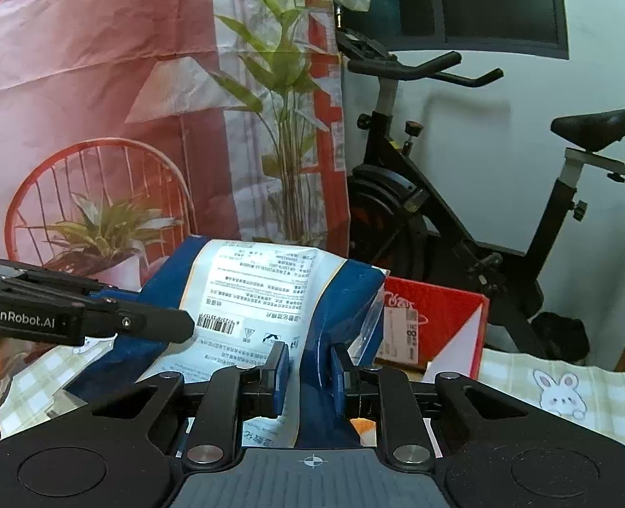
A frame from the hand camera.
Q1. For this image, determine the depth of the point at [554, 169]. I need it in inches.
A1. About 36.3 inches.

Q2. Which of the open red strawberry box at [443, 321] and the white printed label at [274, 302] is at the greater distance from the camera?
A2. The open red strawberry box, I'd say.

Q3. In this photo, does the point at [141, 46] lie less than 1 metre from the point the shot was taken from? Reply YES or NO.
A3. YES

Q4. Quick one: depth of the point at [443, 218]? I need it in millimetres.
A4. Its depth is about 1001 millimetres.

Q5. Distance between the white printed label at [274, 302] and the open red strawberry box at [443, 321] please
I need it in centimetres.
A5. Straight line: 26.2 centimetres.

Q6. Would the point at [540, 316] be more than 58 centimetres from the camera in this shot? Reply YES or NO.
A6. YES

